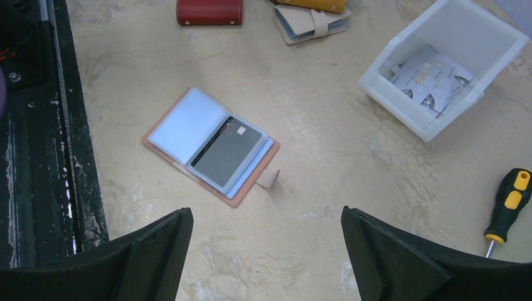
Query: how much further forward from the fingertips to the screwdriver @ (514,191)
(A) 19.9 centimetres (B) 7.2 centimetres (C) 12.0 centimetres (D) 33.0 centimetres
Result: (C)
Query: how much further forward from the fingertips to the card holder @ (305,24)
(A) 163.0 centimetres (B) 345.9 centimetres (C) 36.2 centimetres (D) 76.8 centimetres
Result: (C)
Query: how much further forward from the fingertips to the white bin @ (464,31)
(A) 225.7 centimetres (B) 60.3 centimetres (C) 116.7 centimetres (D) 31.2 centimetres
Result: (D)
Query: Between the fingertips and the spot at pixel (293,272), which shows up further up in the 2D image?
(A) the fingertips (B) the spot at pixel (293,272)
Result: (A)
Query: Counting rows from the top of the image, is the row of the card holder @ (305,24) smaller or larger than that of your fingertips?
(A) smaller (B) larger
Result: (A)
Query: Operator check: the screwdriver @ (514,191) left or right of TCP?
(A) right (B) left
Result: (A)
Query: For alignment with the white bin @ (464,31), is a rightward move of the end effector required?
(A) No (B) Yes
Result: (B)
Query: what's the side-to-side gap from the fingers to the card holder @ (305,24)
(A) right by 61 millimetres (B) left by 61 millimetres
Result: (A)
